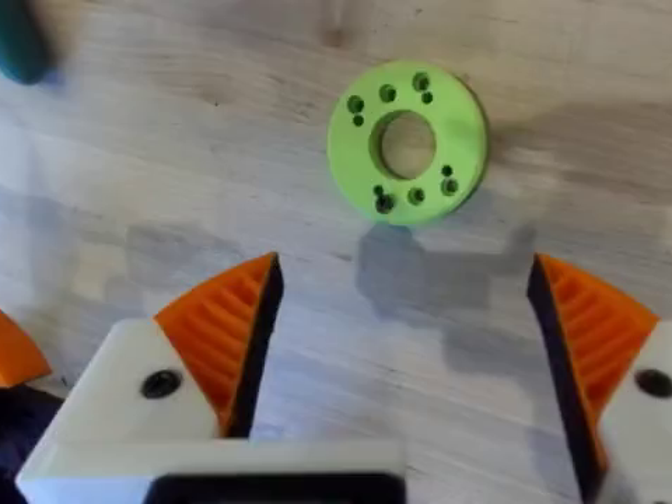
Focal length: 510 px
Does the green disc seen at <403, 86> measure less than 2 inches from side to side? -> no
